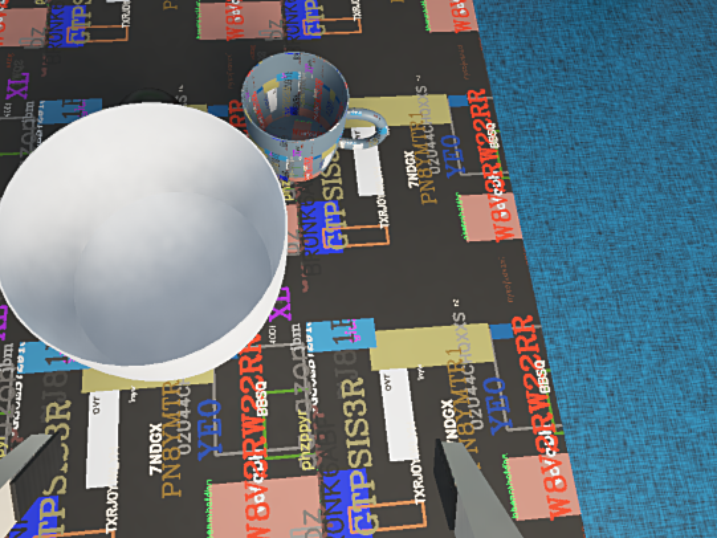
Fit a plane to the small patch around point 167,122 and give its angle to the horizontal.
89°
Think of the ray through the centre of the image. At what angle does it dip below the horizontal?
68°
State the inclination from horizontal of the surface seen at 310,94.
83°
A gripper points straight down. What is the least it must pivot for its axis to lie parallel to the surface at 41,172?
1°
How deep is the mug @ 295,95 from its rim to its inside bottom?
7.9 cm
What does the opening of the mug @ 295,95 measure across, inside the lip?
8.8 cm
